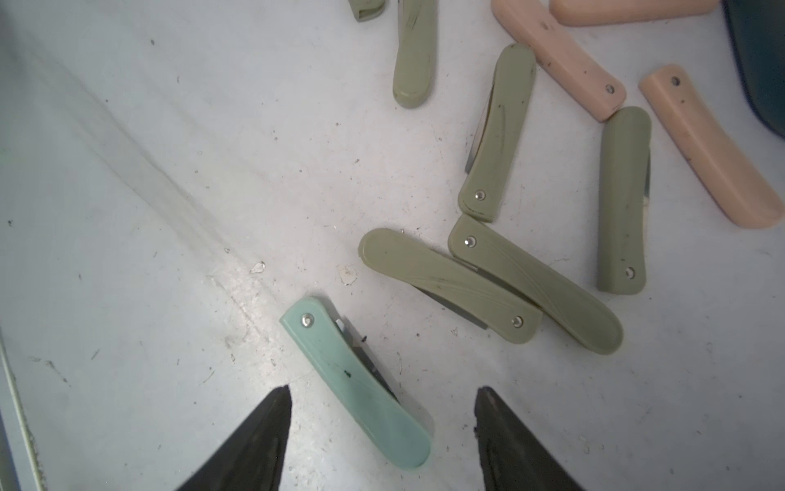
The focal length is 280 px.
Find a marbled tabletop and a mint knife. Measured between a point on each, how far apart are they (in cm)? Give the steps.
Marbled tabletop: at (149, 191), depth ~ 15.8 cm
Mint knife: at (355, 383), depth ~ 14.2 cm
Difference in the image plane ~ 15.3 cm
Depth difference = 15.8 - 14.2 = 1.6 cm
Distance = sqrt(difference in the image plane**2 + depth difference**2) = sqrt(15.3**2 + 1.6**2) = 15.4 cm
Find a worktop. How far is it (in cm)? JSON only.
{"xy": [170, 212], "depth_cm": 15.6}
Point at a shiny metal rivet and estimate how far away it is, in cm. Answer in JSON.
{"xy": [306, 320], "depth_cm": 14.2}
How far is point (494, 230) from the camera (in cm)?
15.6
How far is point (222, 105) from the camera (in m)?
0.165
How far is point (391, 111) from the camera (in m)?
0.165
